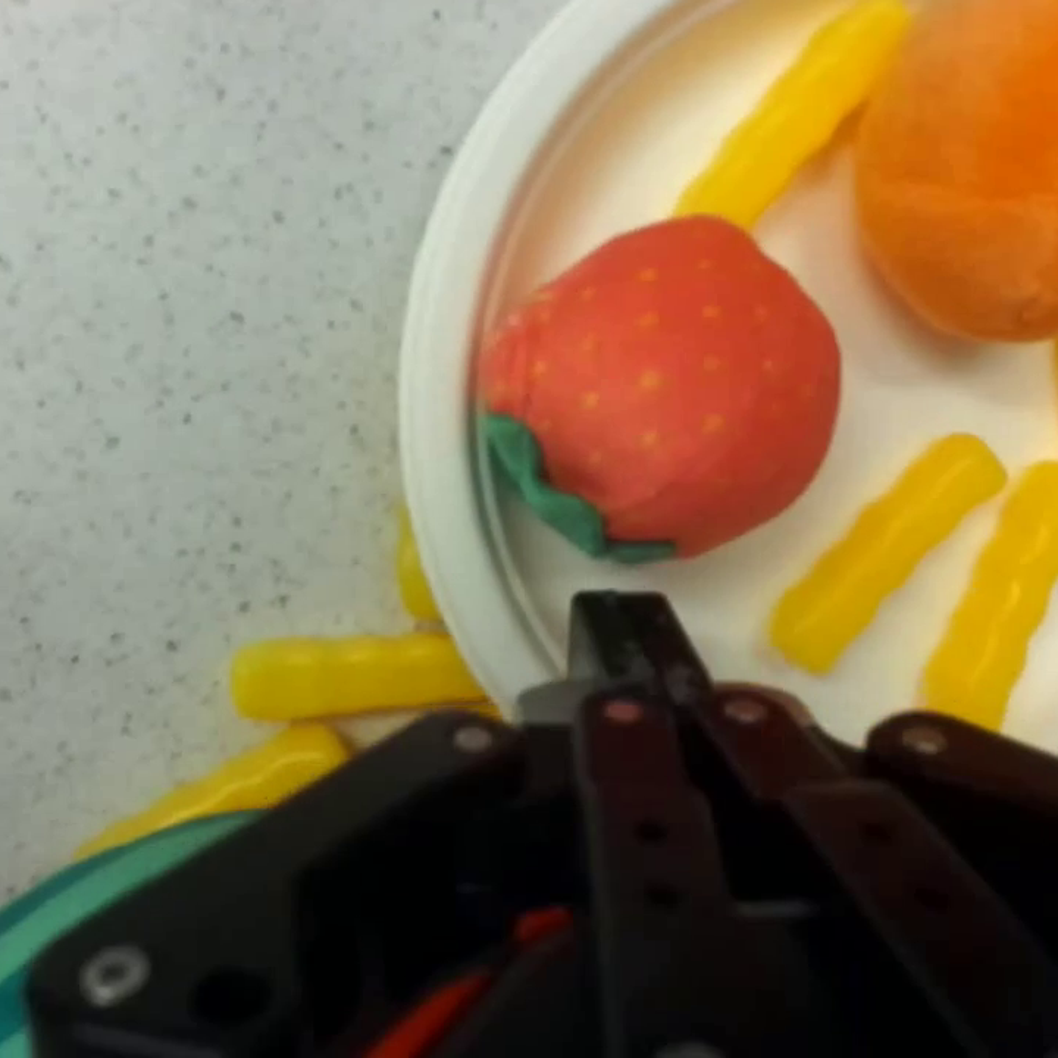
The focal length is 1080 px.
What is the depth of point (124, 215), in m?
0.180
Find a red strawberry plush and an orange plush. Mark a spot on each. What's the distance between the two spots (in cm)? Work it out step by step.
Red strawberry plush: pixel (667, 384), depth ≈ 15.2 cm
Orange plush: pixel (1057, 162), depth ≈ 15.2 cm
Offset across the image ≈ 6.3 cm
Depth offset = 15.2 - 15.2 = 0.0 cm
Total distance = √(offset across the image² + depth offset²) = √(6.3² + 0.0²) = 6.3 cm
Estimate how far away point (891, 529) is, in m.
0.199
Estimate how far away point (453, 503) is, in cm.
17.8
